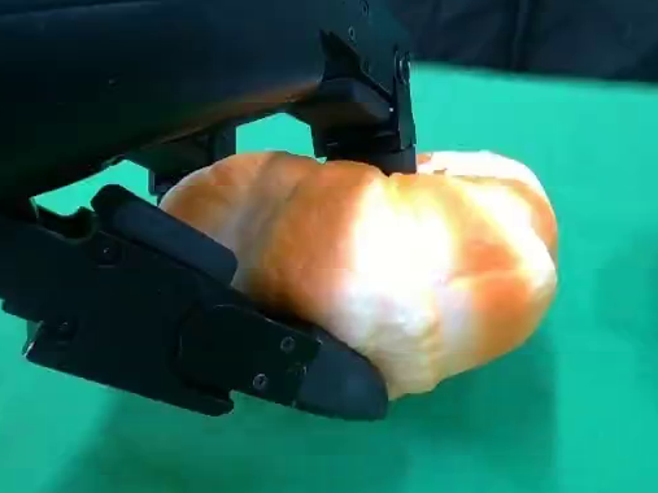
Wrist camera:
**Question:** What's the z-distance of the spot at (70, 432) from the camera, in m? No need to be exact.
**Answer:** Approximately 0.18 m.

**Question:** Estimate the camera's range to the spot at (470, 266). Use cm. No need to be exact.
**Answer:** I'd say 12 cm.

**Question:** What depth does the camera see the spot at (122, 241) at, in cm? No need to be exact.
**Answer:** Maybe 8 cm.

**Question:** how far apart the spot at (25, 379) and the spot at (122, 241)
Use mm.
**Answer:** It's about 151 mm.

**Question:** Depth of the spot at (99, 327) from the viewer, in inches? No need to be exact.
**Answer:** 3 in or so.

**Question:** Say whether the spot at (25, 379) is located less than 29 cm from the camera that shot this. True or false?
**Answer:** True

